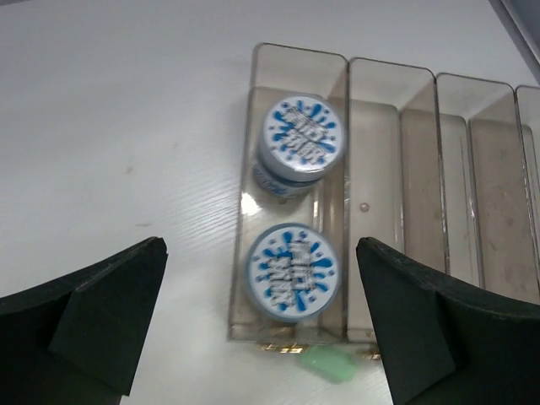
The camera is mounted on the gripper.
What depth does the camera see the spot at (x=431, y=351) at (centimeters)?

8.1 cm

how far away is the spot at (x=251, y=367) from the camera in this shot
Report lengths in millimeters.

265 mm

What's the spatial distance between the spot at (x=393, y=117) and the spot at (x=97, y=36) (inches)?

11.8 in

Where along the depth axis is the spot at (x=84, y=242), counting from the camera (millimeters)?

268 mm

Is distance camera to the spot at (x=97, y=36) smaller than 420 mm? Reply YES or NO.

YES

